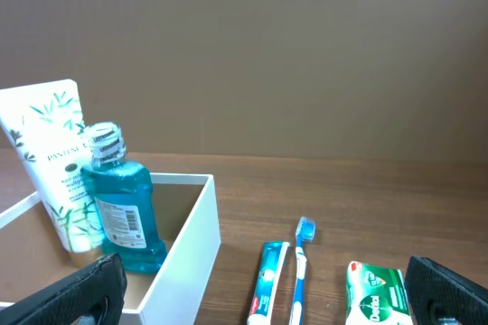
1. Which one is less far from the gripper tips: the blue Listerine mouthwash bottle or the white Pantene tube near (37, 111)? Answer in a sentence.
Checking the blue Listerine mouthwash bottle against the white Pantene tube, the one nearer my gripper is the blue Listerine mouthwash bottle.
